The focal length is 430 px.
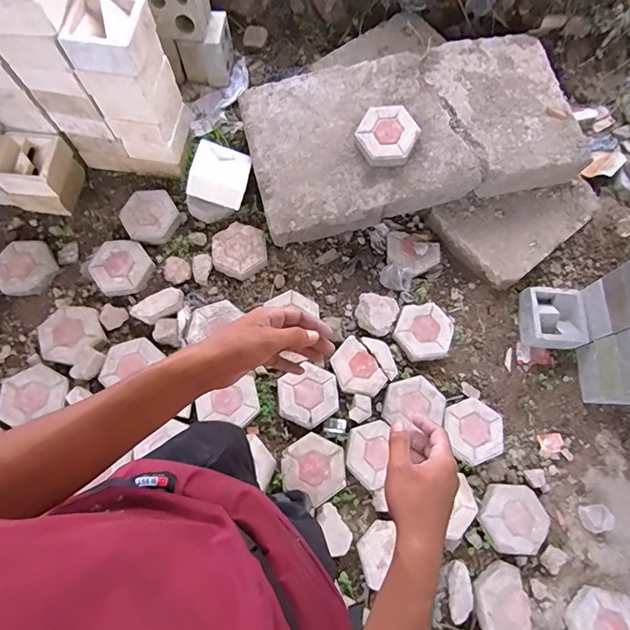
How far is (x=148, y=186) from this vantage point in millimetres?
1747

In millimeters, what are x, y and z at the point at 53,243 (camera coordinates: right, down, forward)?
(-999, -275, 1663)

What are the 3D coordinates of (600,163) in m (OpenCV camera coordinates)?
(1.216, -0.646, 1.854)

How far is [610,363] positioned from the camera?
4.663 feet

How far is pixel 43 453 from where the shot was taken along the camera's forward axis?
0.372 meters

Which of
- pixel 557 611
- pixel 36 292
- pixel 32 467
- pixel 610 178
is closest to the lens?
pixel 32 467

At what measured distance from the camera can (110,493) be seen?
1.344ft

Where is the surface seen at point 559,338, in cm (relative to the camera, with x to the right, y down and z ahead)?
(88.0, 8.4, 156.4)

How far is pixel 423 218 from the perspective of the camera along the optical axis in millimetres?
1700

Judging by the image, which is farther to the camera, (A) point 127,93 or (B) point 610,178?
(B) point 610,178

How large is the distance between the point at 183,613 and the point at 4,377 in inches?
60.68

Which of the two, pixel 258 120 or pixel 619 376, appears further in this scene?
pixel 258 120

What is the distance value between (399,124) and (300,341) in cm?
130.0

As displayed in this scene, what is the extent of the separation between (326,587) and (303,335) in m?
0.283

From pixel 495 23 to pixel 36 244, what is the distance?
2.135 m

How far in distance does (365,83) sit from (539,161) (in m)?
0.687

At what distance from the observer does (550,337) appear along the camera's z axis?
1547 mm

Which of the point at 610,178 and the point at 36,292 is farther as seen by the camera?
the point at 610,178

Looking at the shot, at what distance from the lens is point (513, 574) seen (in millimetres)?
1321

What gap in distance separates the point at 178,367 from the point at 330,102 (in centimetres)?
148.0

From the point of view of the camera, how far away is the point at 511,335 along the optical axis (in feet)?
5.325

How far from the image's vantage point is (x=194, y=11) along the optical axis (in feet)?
5.609

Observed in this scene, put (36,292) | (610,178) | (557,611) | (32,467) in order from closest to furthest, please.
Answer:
(32,467)
(557,611)
(36,292)
(610,178)
